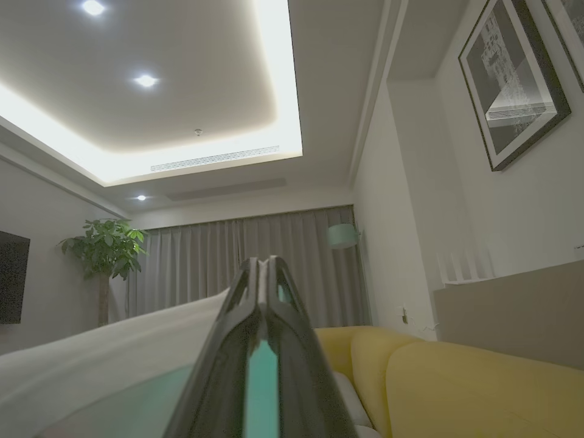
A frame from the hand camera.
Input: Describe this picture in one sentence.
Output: A low, upward-looking view past a dark gripper shows a room with a lit recessed ceiling, closed grey curtains, a leafy plant, a yellow padded seat and framed pictures on the wall.
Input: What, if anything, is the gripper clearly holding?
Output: Nothing that can be seen
Input: Give me the range from the camera to the spot at [397, 294]. Answer in inches.
Output: ~83.4 inches
Input: Please report the distance between the lens and the spot at [567, 341]. Answer in inches.
Output: ~28.1 inches
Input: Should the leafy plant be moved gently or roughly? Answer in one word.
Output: Gently
Input: distance from camera to the yellow sofa seen at [479, 383]? Answer in inches.
Output: ~24.4 inches
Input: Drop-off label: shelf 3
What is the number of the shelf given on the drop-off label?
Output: Shelf 3
Input: Report the point-to-point distance between the spot at [15, 45] and the yellow sofa seen at [479, 383]. Answer in inches.
Output: ~107.2 inches
